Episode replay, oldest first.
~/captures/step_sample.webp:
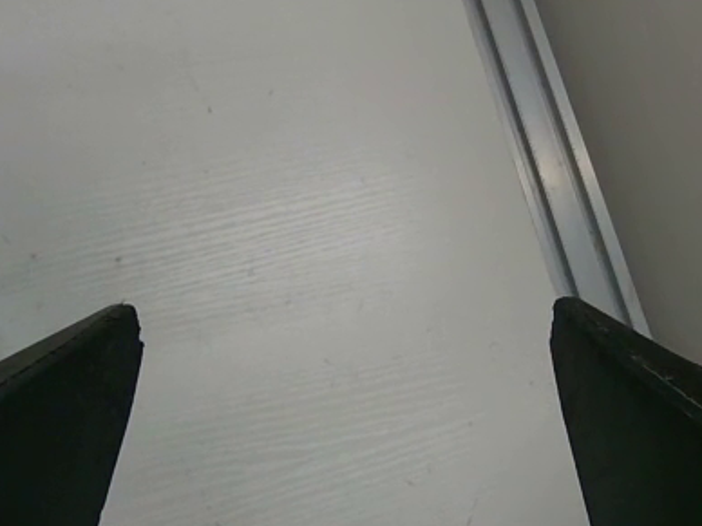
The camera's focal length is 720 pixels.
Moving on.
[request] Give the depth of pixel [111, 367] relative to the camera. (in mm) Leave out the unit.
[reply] 134
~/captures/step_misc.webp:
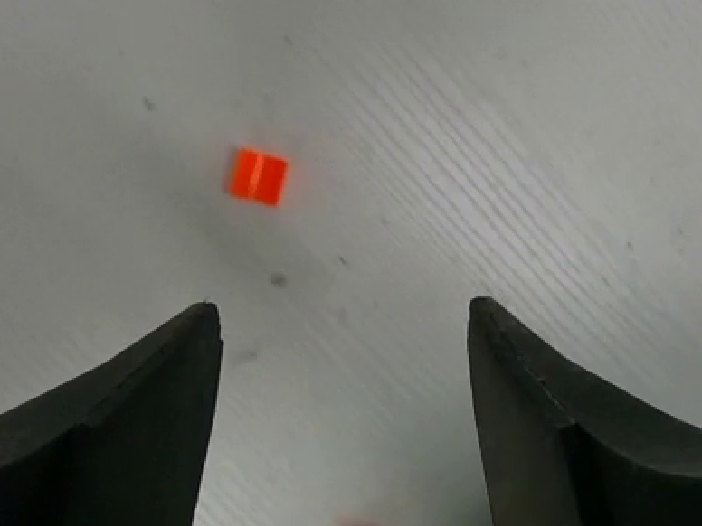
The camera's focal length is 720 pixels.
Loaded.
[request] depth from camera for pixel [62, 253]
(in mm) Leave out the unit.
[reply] 229
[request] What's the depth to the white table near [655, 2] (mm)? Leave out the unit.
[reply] 244
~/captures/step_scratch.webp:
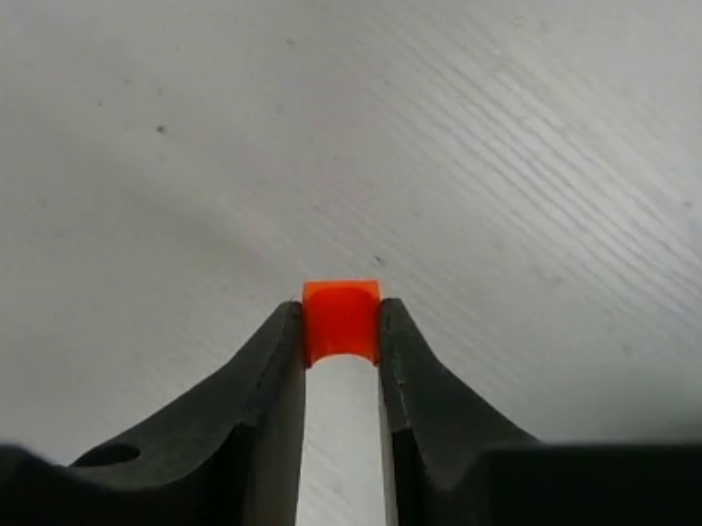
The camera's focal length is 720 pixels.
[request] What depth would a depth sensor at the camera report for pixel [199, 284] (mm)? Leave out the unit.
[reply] 229
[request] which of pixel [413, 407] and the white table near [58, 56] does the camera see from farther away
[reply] white table near [58, 56]
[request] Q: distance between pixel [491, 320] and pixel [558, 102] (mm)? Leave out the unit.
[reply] 74
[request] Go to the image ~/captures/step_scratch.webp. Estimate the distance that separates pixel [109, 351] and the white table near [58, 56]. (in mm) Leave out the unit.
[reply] 93
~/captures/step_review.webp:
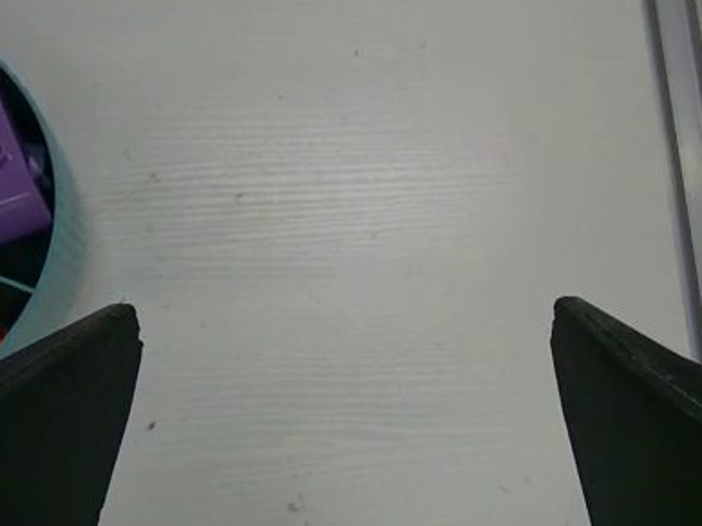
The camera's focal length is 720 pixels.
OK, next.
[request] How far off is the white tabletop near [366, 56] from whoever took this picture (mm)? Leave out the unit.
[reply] 371
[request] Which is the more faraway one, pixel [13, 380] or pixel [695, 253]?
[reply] pixel [695, 253]
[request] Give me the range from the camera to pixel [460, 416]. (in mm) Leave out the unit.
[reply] 357
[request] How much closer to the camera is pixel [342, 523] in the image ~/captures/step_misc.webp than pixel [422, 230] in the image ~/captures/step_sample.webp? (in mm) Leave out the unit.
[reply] 162
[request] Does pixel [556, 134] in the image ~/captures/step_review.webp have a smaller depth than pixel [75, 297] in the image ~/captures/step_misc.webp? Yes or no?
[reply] no
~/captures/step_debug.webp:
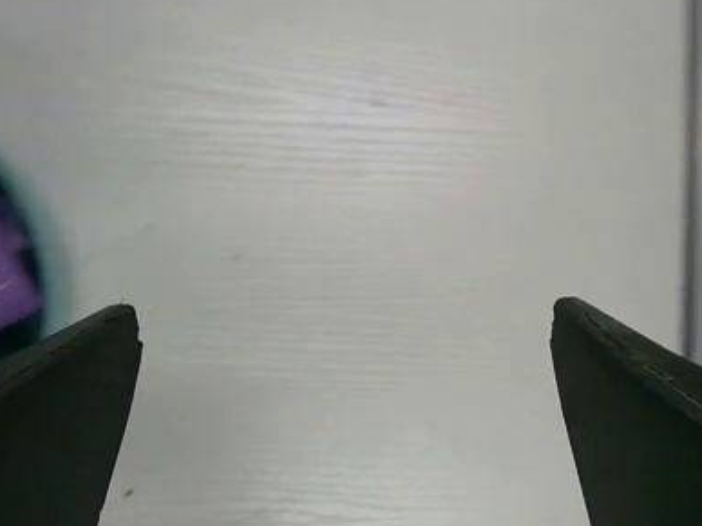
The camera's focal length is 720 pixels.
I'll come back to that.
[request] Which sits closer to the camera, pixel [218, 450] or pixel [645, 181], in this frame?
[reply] pixel [218, 450]
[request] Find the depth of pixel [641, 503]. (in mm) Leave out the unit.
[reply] 100
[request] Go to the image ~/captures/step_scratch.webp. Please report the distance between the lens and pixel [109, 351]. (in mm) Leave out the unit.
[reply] 232
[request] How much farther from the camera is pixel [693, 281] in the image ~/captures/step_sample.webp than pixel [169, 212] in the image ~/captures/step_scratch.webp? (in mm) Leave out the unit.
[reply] 200
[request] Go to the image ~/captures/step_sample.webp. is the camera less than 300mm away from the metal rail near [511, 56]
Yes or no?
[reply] no
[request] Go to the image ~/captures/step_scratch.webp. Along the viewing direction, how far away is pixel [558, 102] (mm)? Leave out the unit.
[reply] 224
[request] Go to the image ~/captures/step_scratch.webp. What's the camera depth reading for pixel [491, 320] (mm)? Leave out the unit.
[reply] 235
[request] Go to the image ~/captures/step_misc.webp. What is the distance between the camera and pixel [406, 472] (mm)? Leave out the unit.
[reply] 257
